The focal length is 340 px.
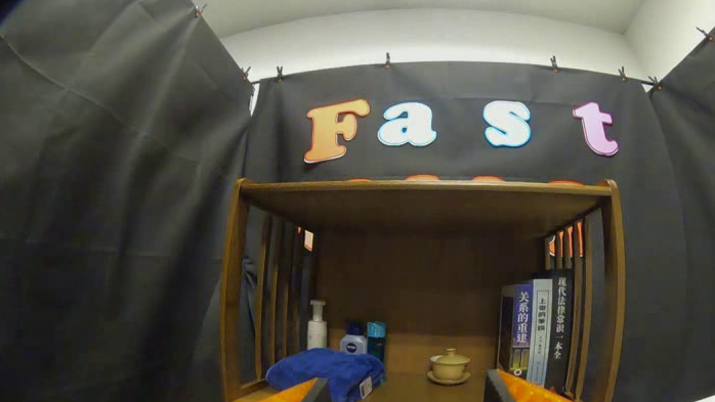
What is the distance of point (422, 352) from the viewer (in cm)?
68.6

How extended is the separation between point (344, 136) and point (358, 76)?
420 millimetres

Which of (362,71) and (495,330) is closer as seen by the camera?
(495,330)

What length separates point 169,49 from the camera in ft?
3.343

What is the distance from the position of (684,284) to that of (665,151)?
684 millimetres

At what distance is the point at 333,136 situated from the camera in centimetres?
147.9

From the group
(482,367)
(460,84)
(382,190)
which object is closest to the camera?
(382,190)

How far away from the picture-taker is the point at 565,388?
1.318ft

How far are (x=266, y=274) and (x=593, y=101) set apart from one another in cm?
153.3

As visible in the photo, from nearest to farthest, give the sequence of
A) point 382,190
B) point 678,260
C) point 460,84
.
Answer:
point 382,190, point 678,260, point 460,84

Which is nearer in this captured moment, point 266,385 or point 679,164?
point 266,385

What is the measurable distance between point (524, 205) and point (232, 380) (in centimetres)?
56.9

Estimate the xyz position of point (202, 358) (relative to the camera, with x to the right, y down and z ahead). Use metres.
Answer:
(-0.597, 0.625, 1.006)

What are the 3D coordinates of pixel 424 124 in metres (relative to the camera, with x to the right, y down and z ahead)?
(0.271, -0.377, 1.363)

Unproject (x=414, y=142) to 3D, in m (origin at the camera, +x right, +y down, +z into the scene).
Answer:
(0.225, -0.278, 1.344)

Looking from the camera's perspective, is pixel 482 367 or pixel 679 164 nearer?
pixel 482 367

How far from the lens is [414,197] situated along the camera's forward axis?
1.663 feet

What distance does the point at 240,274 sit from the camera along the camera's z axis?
511mm

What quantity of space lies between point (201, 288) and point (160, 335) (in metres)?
0.284

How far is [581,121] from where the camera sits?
3.858ft

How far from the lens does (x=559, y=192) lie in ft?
1.339

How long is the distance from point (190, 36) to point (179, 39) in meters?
0.086

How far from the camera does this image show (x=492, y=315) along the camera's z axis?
0.675 m
